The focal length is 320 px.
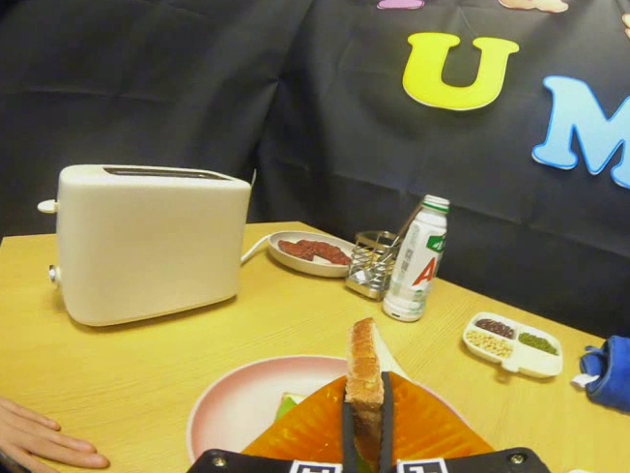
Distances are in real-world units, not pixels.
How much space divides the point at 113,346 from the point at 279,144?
94.4 cm

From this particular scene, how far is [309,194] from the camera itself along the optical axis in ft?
3.237

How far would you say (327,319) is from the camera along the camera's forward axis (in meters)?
0.401

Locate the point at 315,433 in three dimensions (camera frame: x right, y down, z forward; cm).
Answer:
(-0.3, 7.4, 8.6)

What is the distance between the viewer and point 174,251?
0.994 ft

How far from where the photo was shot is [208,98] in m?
0.904

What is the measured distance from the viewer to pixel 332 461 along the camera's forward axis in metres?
0.069

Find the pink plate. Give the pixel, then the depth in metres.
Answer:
(236, 405), 0.205 metres

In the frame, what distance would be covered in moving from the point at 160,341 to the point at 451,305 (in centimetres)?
44.6

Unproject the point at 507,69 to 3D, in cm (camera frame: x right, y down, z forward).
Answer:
(49.0, -54.1, 62.8)

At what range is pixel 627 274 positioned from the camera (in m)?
0.461

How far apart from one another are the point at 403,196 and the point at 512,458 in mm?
801

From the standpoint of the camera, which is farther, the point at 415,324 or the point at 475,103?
the point at 475,103

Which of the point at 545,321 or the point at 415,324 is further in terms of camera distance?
the point at 545,321

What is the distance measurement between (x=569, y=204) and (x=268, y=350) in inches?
28.25

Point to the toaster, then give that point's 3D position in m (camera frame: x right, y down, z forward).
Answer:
(149, 241), at (-0.162, 0.003, 0.278)

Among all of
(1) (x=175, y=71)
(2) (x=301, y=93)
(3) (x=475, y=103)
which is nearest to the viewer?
(3) (x=475, y=103)

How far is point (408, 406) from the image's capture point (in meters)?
0.099

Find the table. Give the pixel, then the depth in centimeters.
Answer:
(129, 367), 23.7 centimeters

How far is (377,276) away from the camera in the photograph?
0.470 meters
